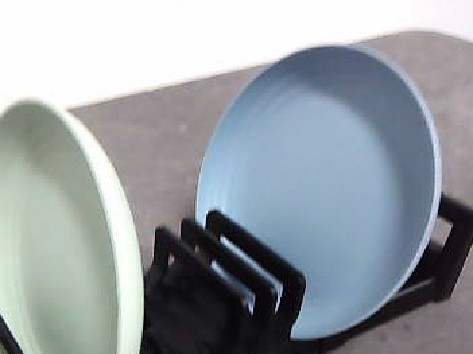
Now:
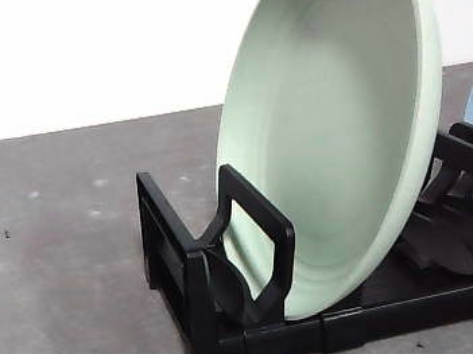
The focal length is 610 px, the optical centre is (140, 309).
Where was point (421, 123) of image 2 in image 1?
[127, 323]
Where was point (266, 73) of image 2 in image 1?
[8, 191]
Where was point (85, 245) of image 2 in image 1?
out of view
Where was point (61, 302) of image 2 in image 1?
out of view
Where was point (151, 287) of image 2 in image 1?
out of view
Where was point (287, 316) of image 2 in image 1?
out of view
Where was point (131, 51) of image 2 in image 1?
out of view
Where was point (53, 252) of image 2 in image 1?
out of view
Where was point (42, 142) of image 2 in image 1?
out of view
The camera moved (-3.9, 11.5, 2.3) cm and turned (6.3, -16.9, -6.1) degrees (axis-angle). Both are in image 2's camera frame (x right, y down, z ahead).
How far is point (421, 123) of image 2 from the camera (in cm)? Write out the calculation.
Same point in image 1: (127, 323)
Lens distortion: small
With the camera's turn undone = (127, 323) rotated by (-6.3, 16.9, 6.1) degrees = (307, 401)
Parallax in y = 401 - 123 = 278 px
Pixels from centre = 401 - 309 = 92 px
Depth = (focal length * move down - pixels from centre * move ahead) / parallax = (610 * 11.5 - 92 * 2.3) / 278 = (7015 - 211.6) / 278 = 6803.4 / 278 = 24.5 cm
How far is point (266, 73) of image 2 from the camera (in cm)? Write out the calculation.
Same point in image 1: (8, 191)
Lens distortion: small
With the camera's turn undone = (8, 191) rotated by (-6.3, 16.9, 6.1) degrees = (200, 258)
Parallax in y = 258 - 73 = 185 px
Pixels from centre = 258 - 309 = -51 px
Depth = (focal length * move down - pixels from centre * move ahead) / parallax = (610 * 11.5 - (-51) * 2.3) / 185 = (7015 - (-117.3)) / 185 = 7132.3 / 185 = 38.6 cm
